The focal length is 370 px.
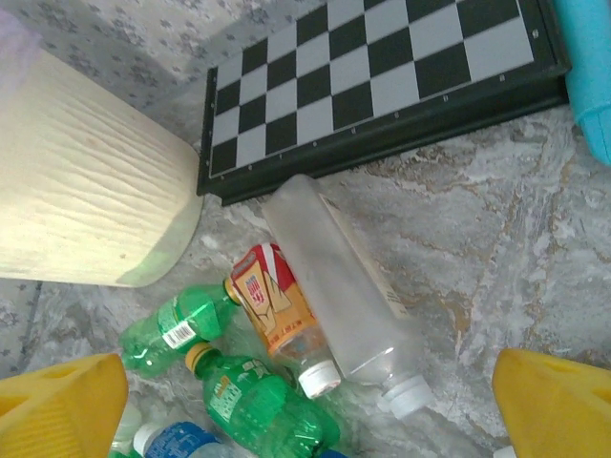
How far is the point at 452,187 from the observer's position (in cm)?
30.5

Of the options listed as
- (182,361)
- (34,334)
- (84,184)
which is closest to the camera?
(84,184)

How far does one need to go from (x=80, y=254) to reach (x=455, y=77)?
38.5 cm

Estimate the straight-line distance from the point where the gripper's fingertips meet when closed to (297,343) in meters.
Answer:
0.204

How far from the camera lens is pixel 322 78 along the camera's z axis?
0.364m

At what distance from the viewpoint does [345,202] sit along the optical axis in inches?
14.17

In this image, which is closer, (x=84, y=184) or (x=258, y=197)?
(x=84, y=184)

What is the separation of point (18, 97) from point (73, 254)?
0.152m

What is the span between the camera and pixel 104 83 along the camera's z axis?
61.3 centimetres

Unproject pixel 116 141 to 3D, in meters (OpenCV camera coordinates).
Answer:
(-0.196, -0.091, 0.383)

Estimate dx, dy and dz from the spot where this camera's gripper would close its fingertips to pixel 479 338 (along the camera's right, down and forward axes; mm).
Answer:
(123, 42, 172)

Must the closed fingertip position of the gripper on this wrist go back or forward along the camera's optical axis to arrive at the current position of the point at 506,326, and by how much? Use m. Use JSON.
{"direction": "forward", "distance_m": 0.165}

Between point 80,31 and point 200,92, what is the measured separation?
0.178 meters

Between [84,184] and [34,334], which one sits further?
[34,334]

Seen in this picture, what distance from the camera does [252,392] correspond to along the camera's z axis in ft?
0.968

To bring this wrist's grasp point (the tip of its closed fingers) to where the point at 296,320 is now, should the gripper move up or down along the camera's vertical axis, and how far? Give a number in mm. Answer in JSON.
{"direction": "down", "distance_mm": 36}

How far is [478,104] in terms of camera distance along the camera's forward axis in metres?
0.279

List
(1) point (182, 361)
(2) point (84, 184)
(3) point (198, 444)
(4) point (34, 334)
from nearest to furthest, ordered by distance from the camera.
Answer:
1. (3) point (198, 444)
2. (2) point (84, 184)
3. (1) point (182, 361)
4. (4) point (34, 334)

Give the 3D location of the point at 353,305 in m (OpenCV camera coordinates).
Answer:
(0.033, 0.054, 0.264)

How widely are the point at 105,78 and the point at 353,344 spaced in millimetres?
598

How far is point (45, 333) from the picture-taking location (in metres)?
0.616

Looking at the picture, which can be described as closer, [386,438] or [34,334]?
[386,438]

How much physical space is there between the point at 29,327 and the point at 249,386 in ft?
1.925

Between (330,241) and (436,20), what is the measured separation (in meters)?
0.206

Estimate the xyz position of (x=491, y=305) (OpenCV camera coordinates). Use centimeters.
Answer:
(13.3, 5.5, 26.7)

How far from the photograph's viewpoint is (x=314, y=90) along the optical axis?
36.5cm

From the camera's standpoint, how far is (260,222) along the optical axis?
0.414 meters
